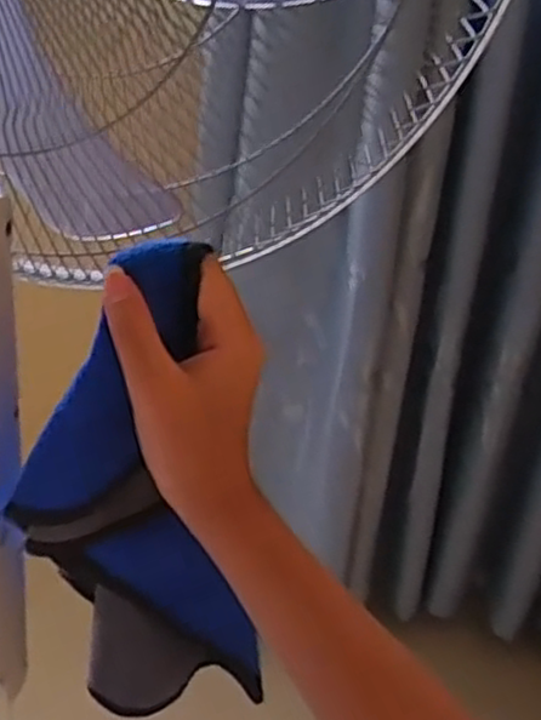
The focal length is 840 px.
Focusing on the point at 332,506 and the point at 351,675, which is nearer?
the point at 351,675

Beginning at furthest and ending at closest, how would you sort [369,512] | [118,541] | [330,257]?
[369,512], [330,257], [118,541]

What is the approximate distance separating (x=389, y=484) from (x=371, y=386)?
0.610ft

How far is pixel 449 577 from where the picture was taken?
1.209 metres

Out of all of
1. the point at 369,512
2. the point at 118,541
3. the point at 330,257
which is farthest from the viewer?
the point at 369,512

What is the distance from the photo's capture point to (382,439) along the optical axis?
107.8 centimetres

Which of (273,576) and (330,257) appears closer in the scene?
(273,576)

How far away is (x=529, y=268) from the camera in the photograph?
41.15 inches

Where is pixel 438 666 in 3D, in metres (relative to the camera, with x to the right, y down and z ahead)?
(0.238, 0.438, 1.232)

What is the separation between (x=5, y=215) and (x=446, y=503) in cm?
90.8

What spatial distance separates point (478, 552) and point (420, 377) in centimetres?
30.1

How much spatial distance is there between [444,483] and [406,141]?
2.662ft

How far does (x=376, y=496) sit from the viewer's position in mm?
1120

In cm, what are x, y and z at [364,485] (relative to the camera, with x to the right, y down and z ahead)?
(11.9, 16.0, 108.7)

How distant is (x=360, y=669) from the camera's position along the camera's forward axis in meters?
0.362

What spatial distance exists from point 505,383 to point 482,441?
9.3cm

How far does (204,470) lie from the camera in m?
0.360

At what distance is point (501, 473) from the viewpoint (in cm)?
115.4

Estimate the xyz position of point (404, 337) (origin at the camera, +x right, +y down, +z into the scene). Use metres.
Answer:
(0.159, -0.027, 1.019)

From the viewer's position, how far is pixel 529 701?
47.06 inches

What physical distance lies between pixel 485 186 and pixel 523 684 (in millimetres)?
695

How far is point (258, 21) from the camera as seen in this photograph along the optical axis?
18.18 inches

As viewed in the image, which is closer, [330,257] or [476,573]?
[330,257]
